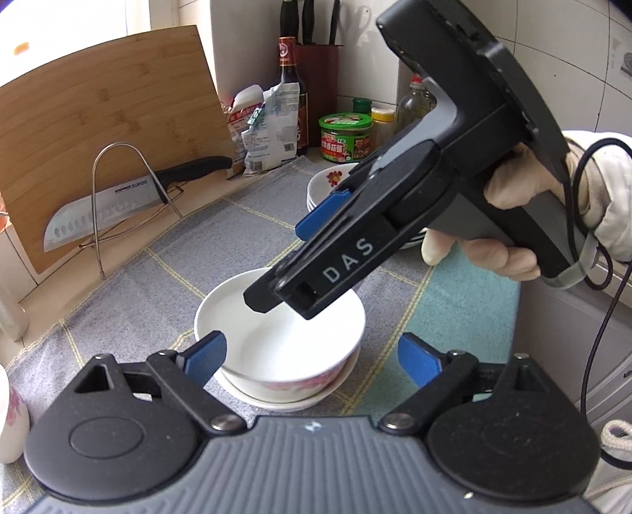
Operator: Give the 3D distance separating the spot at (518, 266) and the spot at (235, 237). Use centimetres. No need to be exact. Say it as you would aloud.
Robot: thirty-two centimetres
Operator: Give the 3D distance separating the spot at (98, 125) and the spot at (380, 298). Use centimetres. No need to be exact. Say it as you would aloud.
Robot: forty centimetres
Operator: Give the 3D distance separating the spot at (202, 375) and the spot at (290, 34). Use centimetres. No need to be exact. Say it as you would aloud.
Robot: sixty-three centimetres
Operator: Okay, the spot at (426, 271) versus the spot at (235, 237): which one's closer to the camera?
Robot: the spot at (426, 271)
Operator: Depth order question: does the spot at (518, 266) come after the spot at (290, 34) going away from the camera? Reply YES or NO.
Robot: NO
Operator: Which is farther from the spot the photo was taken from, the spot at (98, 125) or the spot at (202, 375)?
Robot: the spot at (98, 125)
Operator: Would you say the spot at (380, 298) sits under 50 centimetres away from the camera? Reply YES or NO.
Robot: YES
